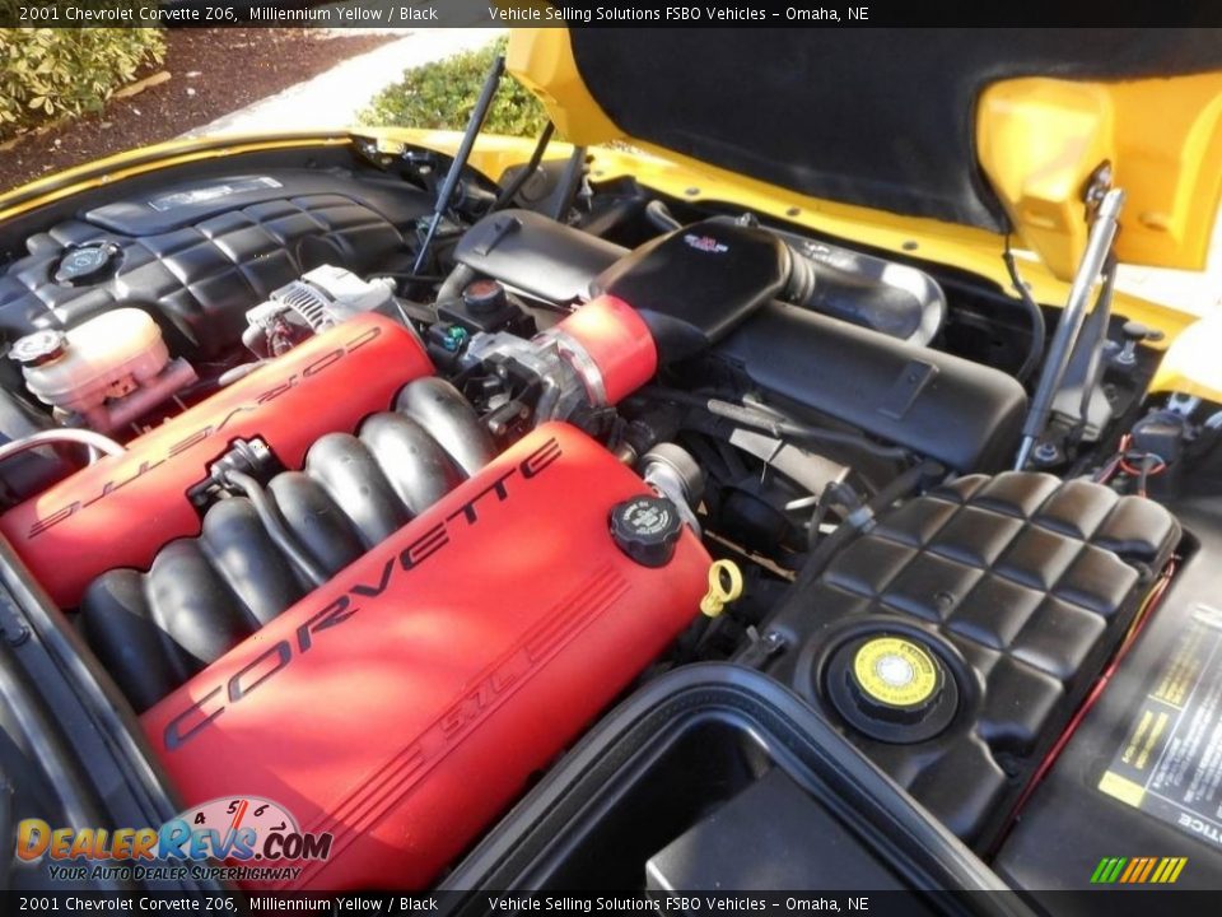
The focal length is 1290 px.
Operator: Edge to edge, how wide is the hood prop rod at (1071, 321)? [millimeters] Number only.
Robot: 18
Operator: Which is nearer to the camera, would you say: the hood prop rod at (1071, 321) or the engine cover with quilted pattern at (983, 625)?
Robot: engine cover with quilted pattern
Operator: Let me know whether the engine cover with quilted pattern at (983, 625) exceeds 600 mm in width. Answer yes or no.
Robot: No
